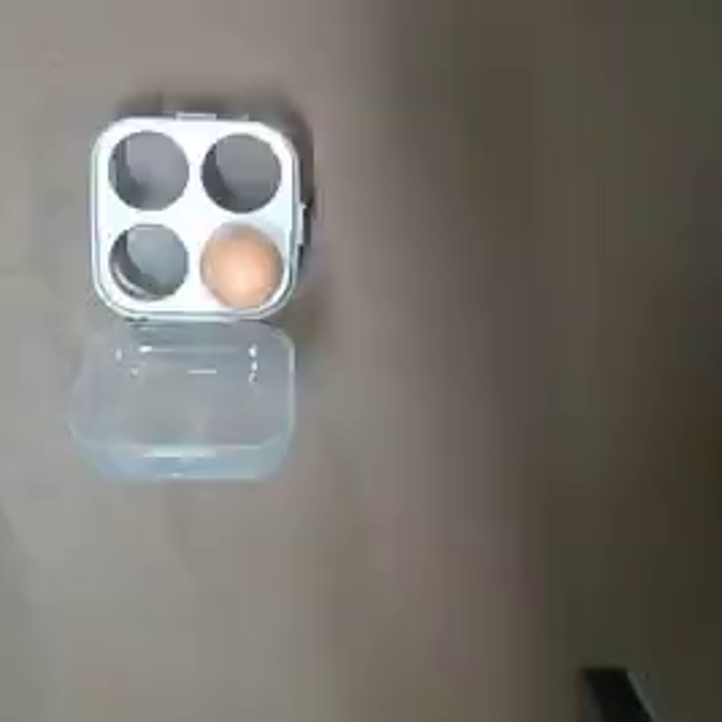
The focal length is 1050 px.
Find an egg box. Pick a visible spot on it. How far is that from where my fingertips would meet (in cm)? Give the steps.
Where the fingertips would meet: pixel (273, 682), depth ≈ 15.6 cm
Egg box: pixel (182, 396), depth ≈ 51.0 cm
Forward = object depth − fingertip depth = 51.0 − 15.6 = 35.4 cm
Right of the fingertips ≈ -6.3 cm
Down from the fingertips ≈ -2.4 cm
Straight-line distance = √(forward² + right² + down²) = √(35.4² + (-6.3)² + (-2.4)²) = 36.0 cm
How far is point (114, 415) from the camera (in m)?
0.490
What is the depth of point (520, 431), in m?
0.600
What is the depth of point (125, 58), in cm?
54.4
